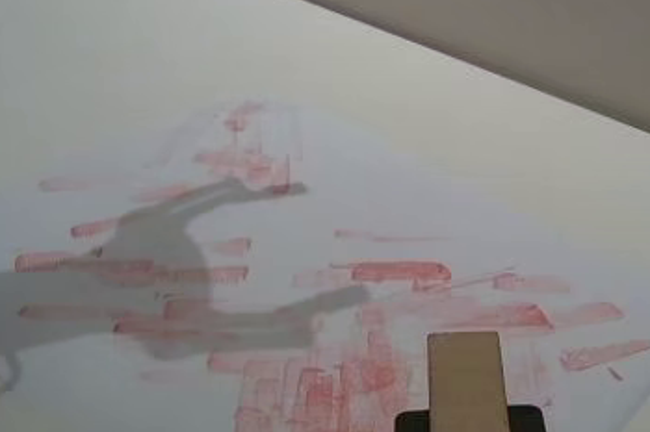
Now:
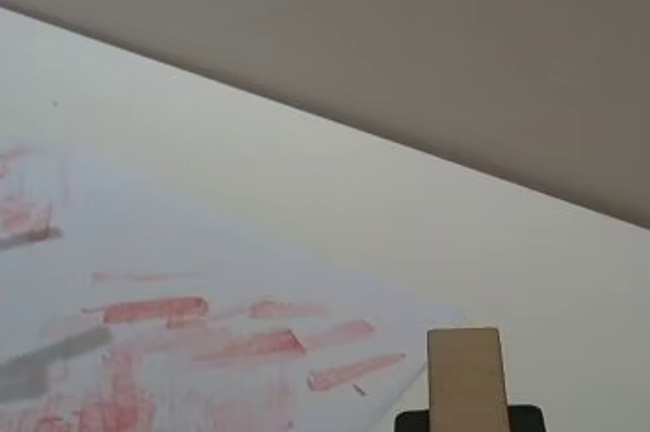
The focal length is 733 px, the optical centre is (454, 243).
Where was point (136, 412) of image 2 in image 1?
[394, 372]
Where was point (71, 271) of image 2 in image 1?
[316, 226]
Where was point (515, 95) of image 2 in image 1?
out of view
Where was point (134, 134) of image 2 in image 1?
[359, 97]
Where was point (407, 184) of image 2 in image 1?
[635, 165]
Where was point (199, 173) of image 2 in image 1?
[426, 139]
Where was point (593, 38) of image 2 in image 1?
out of view
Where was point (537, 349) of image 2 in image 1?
out of view
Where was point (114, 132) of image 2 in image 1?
[340, 94]
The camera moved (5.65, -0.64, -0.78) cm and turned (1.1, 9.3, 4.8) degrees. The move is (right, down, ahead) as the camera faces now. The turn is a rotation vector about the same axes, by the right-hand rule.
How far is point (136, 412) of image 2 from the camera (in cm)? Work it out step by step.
In image 1: (394, 372)
Lens distortion: small
Corrected for the turn = (394, 372) rotated by (-1.1, -9.3, -4.8) degrees = (283, 400)
Disparity in x = 283 - 136 = 147 px
Pixels from centre = 283 - 454 = -171 px
Depth = (focal length * move right - pixels from centre * move ahead) / disparity = (733 * 5.65 - (-171) * (-0.78)) / 147 = (4141.45 - 133.38) / 147 = 4008.07 / 147 = 27.3 cm
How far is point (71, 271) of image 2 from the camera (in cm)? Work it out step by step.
In image 1: (316, 226)
Lens distortion: small
Corrected for the turn = (316, 226) rotated by (-1.1, -9.3, -4.8) degrees = (188, 257)
Disparity in x = 188 - 71 = 117 px
Pixels from centre = 188 - 454 = -266 px
Depth = (focal length * move right - pixels from centre * move ahead) / disparity = (733 * 5.65 - (-266) * (-0.78)) / 117 = (4141.45 - 207.48) / 117 = 3933.97 / 117 = 33.6 cm
